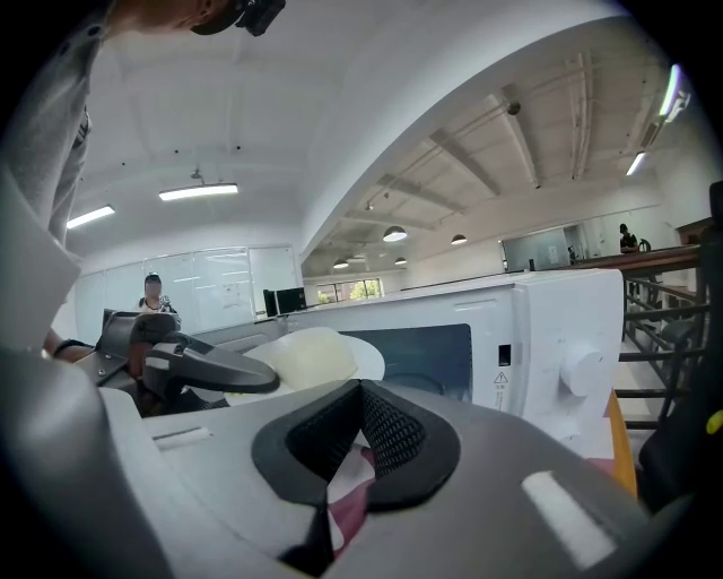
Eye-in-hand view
The camera sees the dish at (311, 356) at a depth of 0.14 metres.
The distance from the camera to the spot at pixel (487, 170) is 2.96 metres.
The distance between the camera and the spot at pixel (258, 147) comes out to 2.04 metres.
The spot at pixel (298, 406) appears at a camera distance of 0.07 metres.
Measured from the camera, the spot at pixel (375, 423) is 0.08 metres away.
In camera coordinates, the spot at pixel (412, 193) has a depth of 3.61 metres.
Compared with the spot at pixel (297, 408), the spot at pixel (238, 166) is farther from the lens by 2.18 metres.
